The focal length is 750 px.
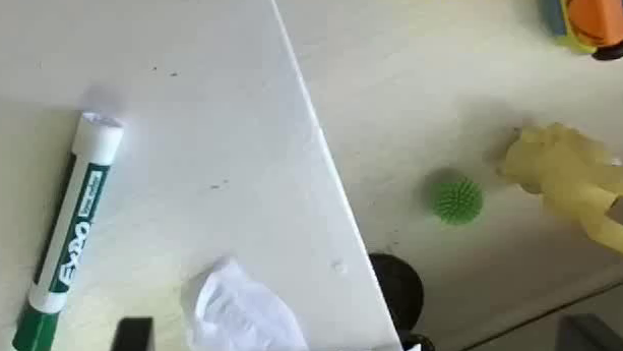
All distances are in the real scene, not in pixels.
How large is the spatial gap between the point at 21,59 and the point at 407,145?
339mm

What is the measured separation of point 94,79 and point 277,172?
101 millimetres

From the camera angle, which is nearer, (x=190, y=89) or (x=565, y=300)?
(x=190, y=89)

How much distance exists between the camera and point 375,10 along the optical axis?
1.840 ft

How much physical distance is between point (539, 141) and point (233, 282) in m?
0.311

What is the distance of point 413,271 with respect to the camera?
0.637m

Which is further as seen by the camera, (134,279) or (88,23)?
(134,279)

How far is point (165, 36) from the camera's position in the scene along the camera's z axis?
34.7cm

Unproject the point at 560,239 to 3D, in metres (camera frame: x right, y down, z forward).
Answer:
(0.210, 0.056, 0.666)

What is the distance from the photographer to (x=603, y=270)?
27.09 inches

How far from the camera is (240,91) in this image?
1.187 ft

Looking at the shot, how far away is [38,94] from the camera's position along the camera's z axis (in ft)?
1.110

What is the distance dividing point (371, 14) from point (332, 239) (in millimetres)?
226

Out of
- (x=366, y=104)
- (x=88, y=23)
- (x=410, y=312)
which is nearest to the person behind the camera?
(x=88, y=23)

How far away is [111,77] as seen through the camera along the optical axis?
0.345 metres

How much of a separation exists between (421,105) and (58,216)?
0.328 meters

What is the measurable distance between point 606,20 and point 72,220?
1.317 ft

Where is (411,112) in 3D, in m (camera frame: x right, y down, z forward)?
(0.074, -0.047, 0.593)

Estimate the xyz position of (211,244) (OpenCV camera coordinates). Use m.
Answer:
(-0.052, 0.036, 0.380)

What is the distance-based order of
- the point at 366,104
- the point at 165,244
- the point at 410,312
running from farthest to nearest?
the point at 410,312 > the point at 366,104 > the point at 165,244

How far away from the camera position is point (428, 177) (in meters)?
0.614

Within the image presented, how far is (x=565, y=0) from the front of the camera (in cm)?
56.8

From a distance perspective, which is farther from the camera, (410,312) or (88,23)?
(410,312)
